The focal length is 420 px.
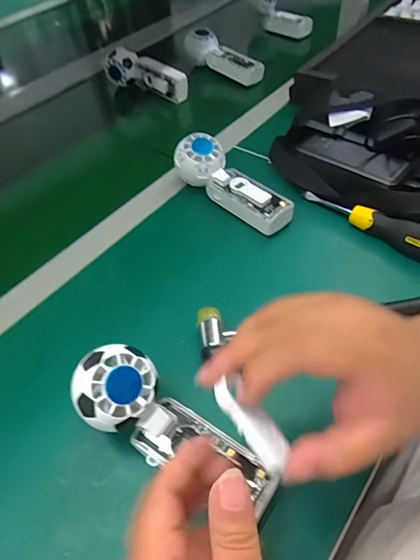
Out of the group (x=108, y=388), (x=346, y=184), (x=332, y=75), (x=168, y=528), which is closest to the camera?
(x=168, y=528)

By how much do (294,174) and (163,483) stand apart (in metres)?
0.426

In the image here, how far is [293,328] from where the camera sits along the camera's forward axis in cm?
22.2

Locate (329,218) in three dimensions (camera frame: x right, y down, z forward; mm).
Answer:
(143, -73, 498)

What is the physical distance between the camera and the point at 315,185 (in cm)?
52.8

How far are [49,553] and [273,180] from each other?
47.1 centimetres

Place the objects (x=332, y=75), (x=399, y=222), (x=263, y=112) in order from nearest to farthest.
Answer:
(x=399, y=222)
(x=332, y=75)
(x=263, y=112)

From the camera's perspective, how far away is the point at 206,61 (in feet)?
2.494

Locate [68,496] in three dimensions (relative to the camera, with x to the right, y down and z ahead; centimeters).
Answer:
(-10.9, 16.7, 32.2)

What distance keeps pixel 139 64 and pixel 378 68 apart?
15.37 inches

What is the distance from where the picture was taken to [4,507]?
319 mm

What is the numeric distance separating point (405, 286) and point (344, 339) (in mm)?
289

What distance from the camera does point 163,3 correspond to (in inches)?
56.53

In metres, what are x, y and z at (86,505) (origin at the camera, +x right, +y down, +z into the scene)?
(-0.094, 0.171, 0.316)

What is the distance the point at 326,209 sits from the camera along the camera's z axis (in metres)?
0.504

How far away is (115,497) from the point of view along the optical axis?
0.319 meters

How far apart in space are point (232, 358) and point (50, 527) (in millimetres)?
207

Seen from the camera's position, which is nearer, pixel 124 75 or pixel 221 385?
pixel 221 385

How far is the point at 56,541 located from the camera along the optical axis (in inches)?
11.93

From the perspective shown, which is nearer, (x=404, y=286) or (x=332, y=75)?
(x=404, y=286)

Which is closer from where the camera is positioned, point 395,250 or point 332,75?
point 395,250

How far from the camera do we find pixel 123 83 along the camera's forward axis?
74.9cm

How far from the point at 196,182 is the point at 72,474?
354 millimetres
